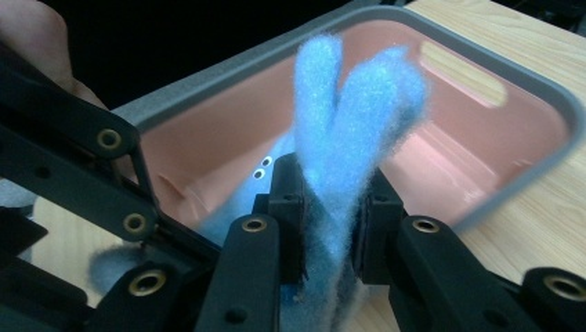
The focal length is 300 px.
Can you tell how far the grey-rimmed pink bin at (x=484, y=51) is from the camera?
Roughly 208 millimetres.
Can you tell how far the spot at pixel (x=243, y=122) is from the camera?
Roughly 278 millimetres.
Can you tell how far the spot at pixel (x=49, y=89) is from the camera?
Roughly 68 millimetres.
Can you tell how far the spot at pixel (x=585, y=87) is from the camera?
Roughly 284 millimetres.
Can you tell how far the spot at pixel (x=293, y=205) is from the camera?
Roughly 65 millimetres.
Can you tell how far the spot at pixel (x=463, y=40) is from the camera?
Roughly 218 millimetres.
